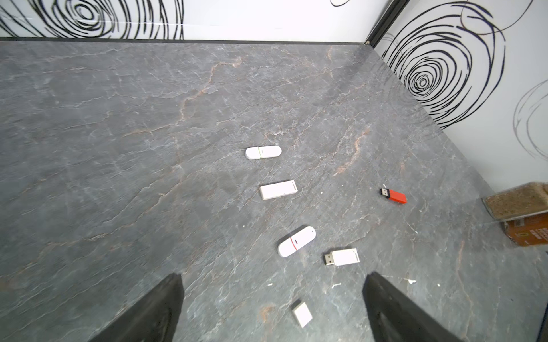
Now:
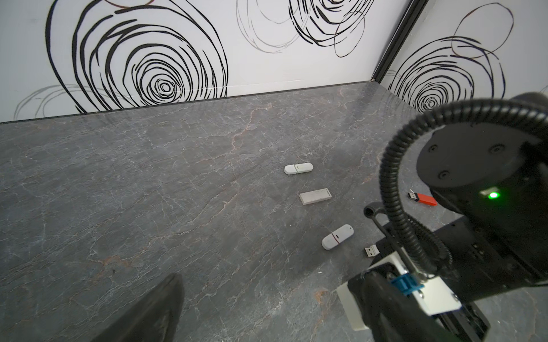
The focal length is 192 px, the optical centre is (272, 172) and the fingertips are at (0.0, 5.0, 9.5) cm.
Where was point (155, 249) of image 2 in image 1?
[49, 262]
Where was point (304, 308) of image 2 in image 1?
[245, 328]
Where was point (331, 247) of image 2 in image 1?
[287, 254]
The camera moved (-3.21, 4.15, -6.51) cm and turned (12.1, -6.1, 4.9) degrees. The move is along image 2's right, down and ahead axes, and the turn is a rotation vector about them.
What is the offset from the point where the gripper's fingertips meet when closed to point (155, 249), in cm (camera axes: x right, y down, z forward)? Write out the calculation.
Match in image 1: (49, 262)
Lens distortion: small
Without the rotation = (49, 262) rotated by (-12.1, 6.1, -4.9) degrees = (77, 323)
Shift in x = 77 - 155 = -78 px
Pixels from centre = 77 - 272 = -195 px
Depth = (focal length · move right - pixels from centre · move ahead) / shift = (192 · (-3.21) - (-195) · (-6.51)) / (-78) = (-616.32 - 1269.45) / (-78) = -1885.77 / (-78) = 24.2 cm
Right of the camera ≈ -14.8 cm
Down from the camera ≈ 9.1 cm
Offset = (right, down, depth) - fingertips = (-14.8, 9.1, 24.2) - (0.0, 5.0, 9.5) = (-14.8, 4.1, 14.7) cm
Would closing now pinch that exact spot? no
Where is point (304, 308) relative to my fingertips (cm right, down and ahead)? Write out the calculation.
Match in image 1: (245, 328)
Lens distortion: small
Without the rotation = (245, 328) rotated by (-12.1, 6.1, -4.9) degrees = (280, 411)
Shift in y = 411 - 308 = 103 px
Pixels from centre = 411 - 172 = 239 px
Depth = (focal length · move down - pixels from centre · move ahead) / shift = (192 · 4.15 - 239 · (-6.51)) / 103 = (796.8 - (-1555.89)) / 103 = 2352.69 / 103 = 22.8 cm
Right of the camera ≈ 3.8 cm
Down from the camera ≈ 15.1 cm
Offset = (right, down, depth) - fingertips = (3.8, 15.1, 22.8) - (0.0, 5.0, 9.5) = (3.8, 10.1, 13.3) cm
Would closing now pinch that exact spot? no
